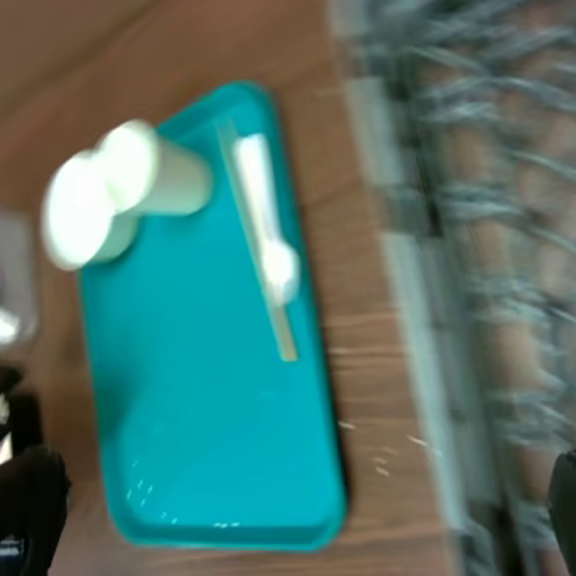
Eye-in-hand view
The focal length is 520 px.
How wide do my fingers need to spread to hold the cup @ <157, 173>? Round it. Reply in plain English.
Looks like 9 cm.
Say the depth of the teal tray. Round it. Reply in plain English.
Close to 49 cm.
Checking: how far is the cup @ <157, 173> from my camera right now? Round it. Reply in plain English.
Estimated at 43 cm.
